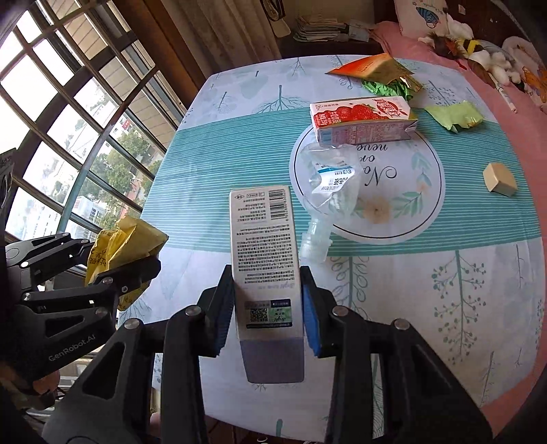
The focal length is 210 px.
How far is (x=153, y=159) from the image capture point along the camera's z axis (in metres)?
0.622

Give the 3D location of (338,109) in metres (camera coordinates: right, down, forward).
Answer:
(0.084, -0.126, 0.220)

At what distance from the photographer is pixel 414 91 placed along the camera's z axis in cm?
25.4

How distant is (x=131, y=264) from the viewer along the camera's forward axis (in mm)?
108

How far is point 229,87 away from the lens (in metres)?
0.387

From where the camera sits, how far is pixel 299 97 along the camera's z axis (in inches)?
12.18

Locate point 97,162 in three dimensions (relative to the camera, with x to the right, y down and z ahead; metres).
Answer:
(-0.445, -0.135, 0.401)

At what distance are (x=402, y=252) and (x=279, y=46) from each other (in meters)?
1.083

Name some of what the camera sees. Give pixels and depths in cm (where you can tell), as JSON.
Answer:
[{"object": "tall white printed cardboard box", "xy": [265, 253], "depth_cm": 10.7}, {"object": "crushed clear plastic bottle", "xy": [328, 191]}, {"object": "counter", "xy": [219, 164], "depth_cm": 28.9}, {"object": "red strawberry drink carton", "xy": [362, 121], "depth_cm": 20.6}]

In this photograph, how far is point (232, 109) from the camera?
34.3 centimetres

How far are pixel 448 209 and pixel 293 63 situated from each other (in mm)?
411

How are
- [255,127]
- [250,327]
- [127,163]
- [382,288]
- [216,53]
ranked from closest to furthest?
[250,327]
[382,288]
[255,127]
[127,163]
[216,53]

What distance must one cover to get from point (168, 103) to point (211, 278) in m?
0.718

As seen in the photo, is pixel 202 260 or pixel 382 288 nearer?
pixel 382 288

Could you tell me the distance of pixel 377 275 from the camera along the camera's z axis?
0.573 ft

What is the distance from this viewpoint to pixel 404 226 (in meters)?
0.184

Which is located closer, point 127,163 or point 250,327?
point 250,327

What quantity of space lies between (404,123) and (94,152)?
2.082 ft
